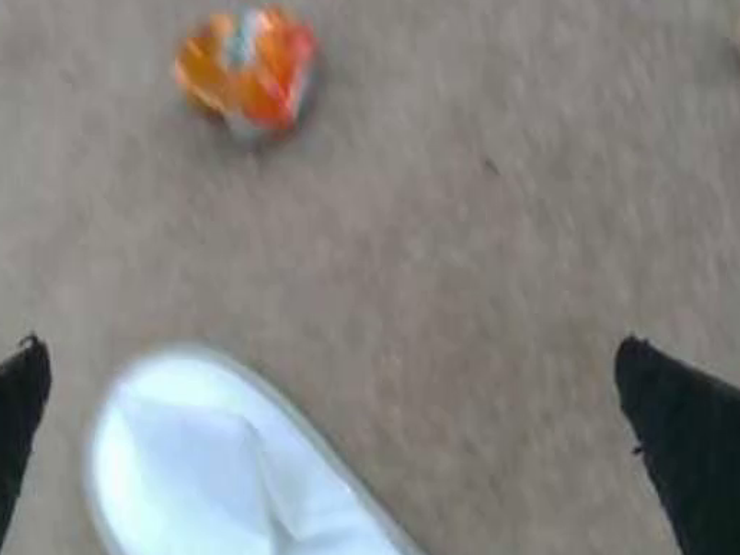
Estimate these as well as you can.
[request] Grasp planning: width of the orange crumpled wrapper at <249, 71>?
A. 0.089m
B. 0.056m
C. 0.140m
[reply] A.
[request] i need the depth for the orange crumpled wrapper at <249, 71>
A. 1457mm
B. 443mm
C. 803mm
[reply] B.
